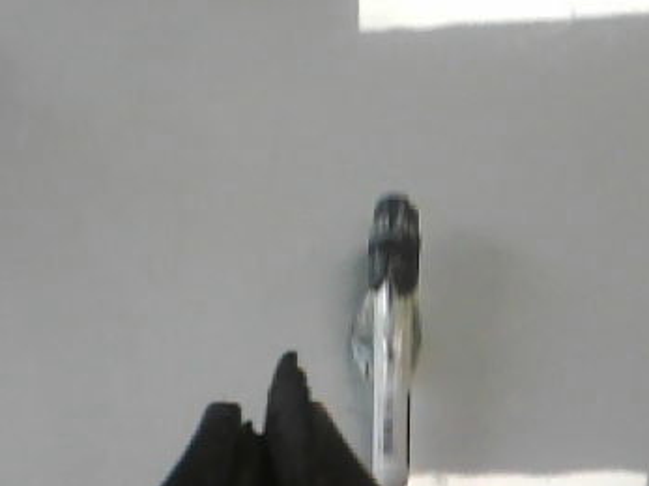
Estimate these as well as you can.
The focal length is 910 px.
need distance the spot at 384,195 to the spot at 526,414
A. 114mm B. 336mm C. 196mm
A
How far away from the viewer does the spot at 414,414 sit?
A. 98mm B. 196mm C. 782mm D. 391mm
D
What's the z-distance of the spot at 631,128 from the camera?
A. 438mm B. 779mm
A
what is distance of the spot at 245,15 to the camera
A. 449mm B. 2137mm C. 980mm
A
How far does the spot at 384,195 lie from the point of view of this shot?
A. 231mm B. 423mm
B
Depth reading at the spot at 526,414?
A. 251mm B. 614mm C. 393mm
C
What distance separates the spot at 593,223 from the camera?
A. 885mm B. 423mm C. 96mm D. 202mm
B
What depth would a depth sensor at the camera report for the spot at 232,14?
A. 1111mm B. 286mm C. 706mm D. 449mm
D
